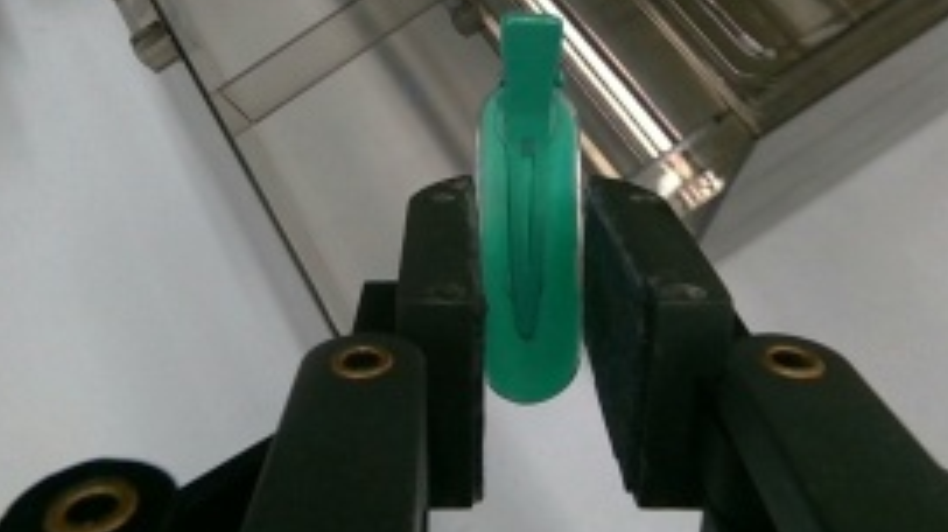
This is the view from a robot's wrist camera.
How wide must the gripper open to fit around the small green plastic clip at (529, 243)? 12 millimetres
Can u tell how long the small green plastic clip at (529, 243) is 48 millimetres
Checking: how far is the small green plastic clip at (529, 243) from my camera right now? 95 millimetres
